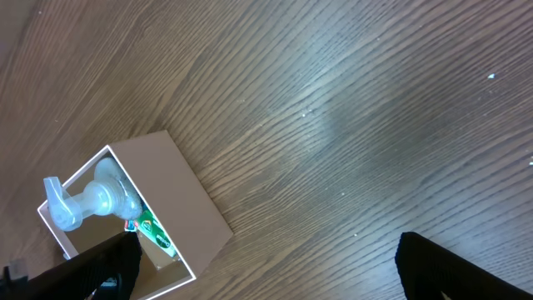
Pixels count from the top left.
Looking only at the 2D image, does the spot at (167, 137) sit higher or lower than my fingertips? higher
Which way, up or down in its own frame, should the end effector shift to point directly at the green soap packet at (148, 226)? down
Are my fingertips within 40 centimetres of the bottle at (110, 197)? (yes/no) yes
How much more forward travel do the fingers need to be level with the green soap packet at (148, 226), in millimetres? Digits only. 258
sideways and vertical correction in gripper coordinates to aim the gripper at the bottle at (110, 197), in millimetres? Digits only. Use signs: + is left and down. [174, 104]
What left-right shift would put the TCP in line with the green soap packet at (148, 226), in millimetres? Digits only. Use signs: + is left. 181
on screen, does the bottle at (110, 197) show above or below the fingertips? above
